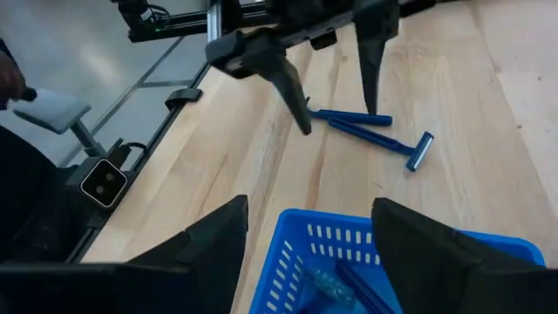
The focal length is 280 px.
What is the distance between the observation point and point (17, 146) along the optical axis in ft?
1.940

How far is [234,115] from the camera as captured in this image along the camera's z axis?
391 mm

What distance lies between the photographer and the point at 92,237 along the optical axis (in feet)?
0.999

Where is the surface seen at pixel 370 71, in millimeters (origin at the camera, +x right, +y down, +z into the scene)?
(63, -61, 197)

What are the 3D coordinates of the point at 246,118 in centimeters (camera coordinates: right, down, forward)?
(-4.6, -5.5, 38.3)

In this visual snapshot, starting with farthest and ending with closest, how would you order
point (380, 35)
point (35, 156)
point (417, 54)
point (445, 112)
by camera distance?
1. point (35, 156)
2. point (417, 54)
3. point (445, 112)
4. point (380, 35)

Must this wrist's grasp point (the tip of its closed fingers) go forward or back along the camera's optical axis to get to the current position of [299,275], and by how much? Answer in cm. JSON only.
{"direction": "forward", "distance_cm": 11.1}

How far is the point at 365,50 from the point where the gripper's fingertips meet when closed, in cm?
13.7

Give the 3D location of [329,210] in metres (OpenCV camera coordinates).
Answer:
(0.045, 0.049, 0.264)

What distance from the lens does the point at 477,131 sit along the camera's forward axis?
0.284m

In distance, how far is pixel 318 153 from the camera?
0.312 m

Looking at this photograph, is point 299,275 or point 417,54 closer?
point 299,275

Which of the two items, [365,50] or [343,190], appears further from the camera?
[343,190]

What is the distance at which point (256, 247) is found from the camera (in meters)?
0.256

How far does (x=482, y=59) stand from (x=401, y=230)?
0.378 metres

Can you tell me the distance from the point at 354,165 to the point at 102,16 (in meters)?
4.738

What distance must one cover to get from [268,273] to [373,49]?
0.167 meters

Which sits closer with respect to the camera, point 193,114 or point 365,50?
point 365,50

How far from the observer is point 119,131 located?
6.286ft

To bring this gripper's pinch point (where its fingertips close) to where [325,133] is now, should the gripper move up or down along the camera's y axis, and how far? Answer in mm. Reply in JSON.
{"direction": "up", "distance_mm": 47}

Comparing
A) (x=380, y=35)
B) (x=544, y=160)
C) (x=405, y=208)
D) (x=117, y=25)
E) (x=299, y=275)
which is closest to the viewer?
(x=405, y=208)

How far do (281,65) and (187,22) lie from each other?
0.516 metres

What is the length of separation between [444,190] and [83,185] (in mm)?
355

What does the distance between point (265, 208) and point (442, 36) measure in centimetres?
36.0

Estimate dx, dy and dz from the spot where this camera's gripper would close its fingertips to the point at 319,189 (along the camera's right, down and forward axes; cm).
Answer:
(2.8, 1.2, 17.2)

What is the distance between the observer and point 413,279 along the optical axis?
3.03 inches

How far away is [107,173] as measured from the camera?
1.040 feet
